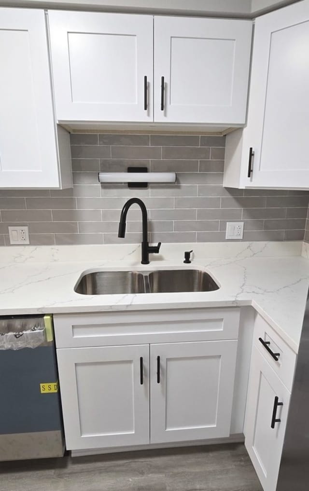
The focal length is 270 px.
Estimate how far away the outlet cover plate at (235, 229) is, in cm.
173.7
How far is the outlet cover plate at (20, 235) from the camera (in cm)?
160.8
